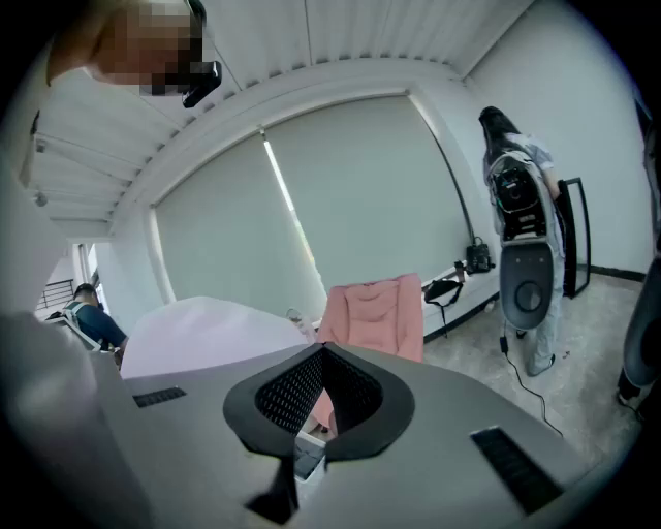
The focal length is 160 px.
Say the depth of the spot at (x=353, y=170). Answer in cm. I'd say 127.2 centimeters.
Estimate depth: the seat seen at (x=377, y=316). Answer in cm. 85.6 centimeters from the camera.
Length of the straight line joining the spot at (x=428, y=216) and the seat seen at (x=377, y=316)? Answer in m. That's roughly 1.125 meters.
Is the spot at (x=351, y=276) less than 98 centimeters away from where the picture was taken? no
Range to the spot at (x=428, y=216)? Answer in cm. Approximately 133.5 centimeters.
